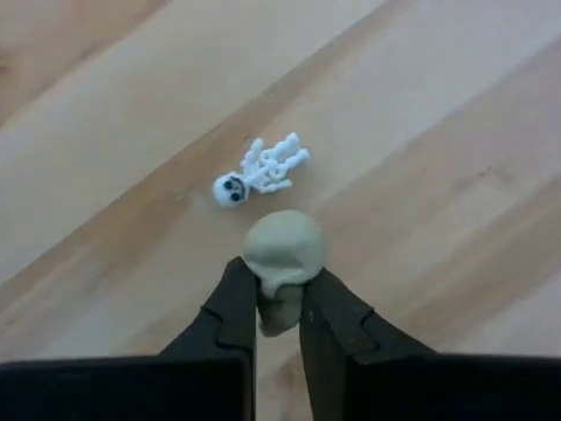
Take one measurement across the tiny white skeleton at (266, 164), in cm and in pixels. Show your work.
True size ≈ 3.4 cm
Edges: (213, 184), (307, 150)
Size in pixels = √((307 - 213)² + (184 - 150)²) = 100 px
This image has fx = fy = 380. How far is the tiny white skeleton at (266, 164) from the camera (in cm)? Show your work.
Depth = focal length × true size / size in pixels = 380 × 3.4 / 100 = 12.9 cm
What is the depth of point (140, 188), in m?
0.14
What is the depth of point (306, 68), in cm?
13.4
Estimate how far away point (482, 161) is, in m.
0.14
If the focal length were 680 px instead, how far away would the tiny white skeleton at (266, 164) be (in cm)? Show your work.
Depth = focal length × true size / size in pixels = 680 × 3.4 / 100 = 23.1 cm
